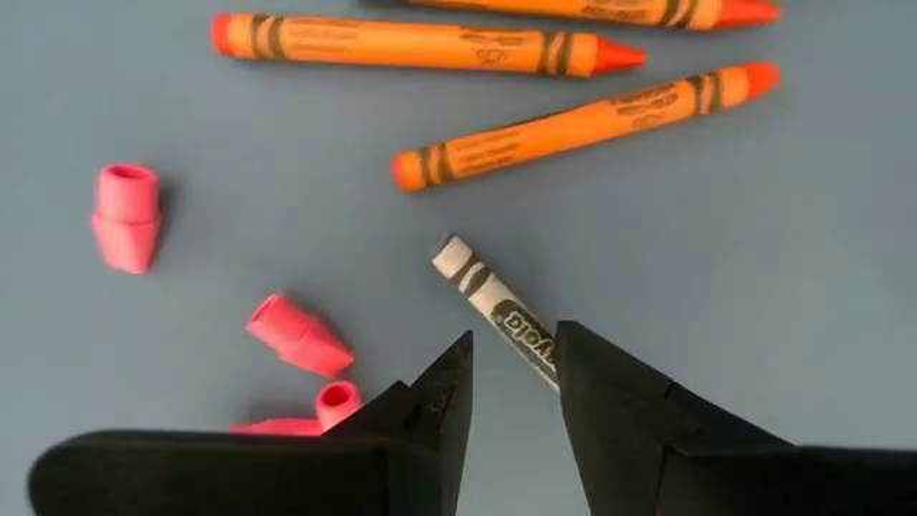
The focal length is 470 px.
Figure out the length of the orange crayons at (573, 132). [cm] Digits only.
9.2
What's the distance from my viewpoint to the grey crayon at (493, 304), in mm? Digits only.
112
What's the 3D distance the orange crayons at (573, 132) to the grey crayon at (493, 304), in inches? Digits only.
1.7
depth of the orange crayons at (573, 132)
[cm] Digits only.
10.5
